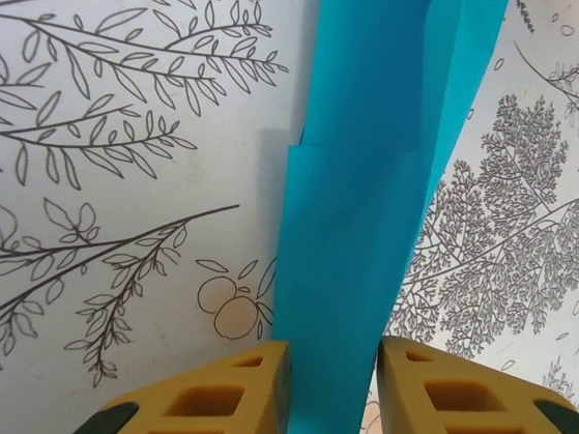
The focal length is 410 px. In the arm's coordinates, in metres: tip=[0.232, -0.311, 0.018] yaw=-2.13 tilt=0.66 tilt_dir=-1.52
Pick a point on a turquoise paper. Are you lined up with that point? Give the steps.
Turquoise paper: at (409, 25)
Spot straight below the gripper: (334, 358)
Offset right in the image ≈ 0.017 m
Offset up in the image ≈ 0.075 m
Image right, in the arm's axes = (cos(yaw), sin(yaw)) = (cos(-2.13), sin(-2.13)) = (-0.531, -0.848)
Image up, in the arm's axes = (-sin(yaw), cos(yaw)) = (0.848, -0.531)
Move = offset right × image right + offset up × image up = 0.017 × (-0.531, -0.848) + 0.075 × (0.848, -0.531) = (0.055, -0.054) m
New position = tip + move = (0.232, -0.311) + (0.055, -0.054) = (0.287, -0.365) m
Distance to move = √(0.055² + (-0.054)²) = 0.077 m
Lined up (within 0.02 m)? 0.077 ≥ 0.02, so no
